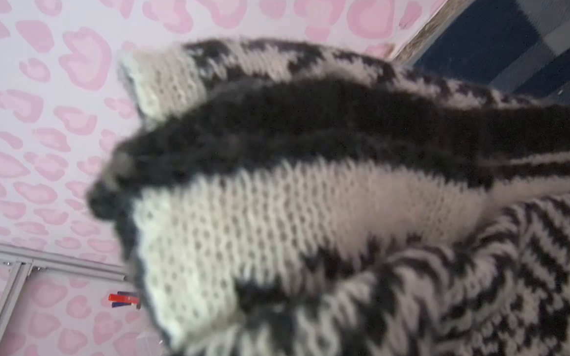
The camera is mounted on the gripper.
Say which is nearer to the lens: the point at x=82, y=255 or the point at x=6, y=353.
the point at x=6, y=353

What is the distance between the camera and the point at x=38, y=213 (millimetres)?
800 millimetres

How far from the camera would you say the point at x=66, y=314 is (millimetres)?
880 millimetres

